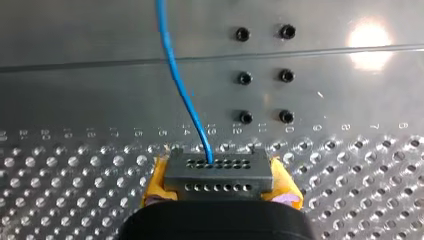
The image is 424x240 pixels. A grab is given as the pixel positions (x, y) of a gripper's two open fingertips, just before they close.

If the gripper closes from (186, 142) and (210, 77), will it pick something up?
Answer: Yes

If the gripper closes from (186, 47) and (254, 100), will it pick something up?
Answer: No

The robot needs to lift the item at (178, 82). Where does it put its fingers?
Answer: [[179, 97], [201, 130]]

